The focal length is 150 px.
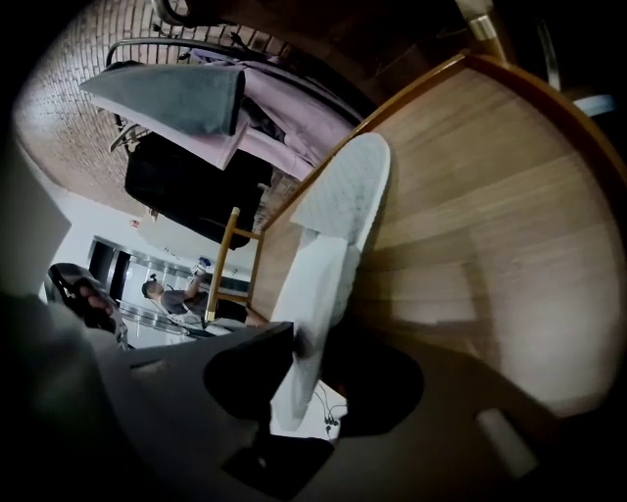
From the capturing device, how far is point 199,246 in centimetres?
136.8

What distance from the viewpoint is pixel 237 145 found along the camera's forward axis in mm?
255

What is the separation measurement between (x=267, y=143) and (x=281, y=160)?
0.062 meters

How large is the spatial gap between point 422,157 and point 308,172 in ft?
1.249

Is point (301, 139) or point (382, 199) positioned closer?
point (382, 199)

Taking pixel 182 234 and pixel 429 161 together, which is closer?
pixel 429 161

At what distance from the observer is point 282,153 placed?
37.2cm

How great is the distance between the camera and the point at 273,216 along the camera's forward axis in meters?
0.452

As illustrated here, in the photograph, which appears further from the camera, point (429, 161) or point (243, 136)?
point (243, 136)

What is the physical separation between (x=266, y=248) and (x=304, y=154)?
30.2 centimetres

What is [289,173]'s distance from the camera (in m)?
0.434

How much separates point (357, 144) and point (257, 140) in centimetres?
32.3

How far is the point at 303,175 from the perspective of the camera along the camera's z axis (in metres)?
0.438

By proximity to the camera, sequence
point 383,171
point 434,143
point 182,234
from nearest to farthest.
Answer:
point 434,143 < point 383,171 < point 182,234

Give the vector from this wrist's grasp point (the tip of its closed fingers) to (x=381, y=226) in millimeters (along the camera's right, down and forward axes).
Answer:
(70, -75, 26)

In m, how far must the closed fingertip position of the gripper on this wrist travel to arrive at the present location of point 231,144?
0.340

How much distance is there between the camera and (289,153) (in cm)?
37.1

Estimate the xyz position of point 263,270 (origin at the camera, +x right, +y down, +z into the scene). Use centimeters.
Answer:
(-16.0, 6.1, 44.0)

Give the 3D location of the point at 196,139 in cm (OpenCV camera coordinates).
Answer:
(-23.0, -21.5, 20.1)

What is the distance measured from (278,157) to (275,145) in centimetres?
3.7

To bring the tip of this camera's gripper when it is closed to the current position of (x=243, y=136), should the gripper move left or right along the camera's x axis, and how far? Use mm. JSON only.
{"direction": "left", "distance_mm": 144}

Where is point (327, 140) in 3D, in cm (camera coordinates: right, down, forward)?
(2.7, -23.0, 26.9)

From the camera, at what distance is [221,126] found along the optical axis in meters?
0.183

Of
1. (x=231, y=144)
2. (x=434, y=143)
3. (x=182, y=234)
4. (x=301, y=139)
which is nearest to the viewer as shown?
(x=434, y=143)

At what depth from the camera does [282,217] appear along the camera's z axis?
1.340 ft

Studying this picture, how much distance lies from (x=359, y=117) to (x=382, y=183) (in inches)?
10.58
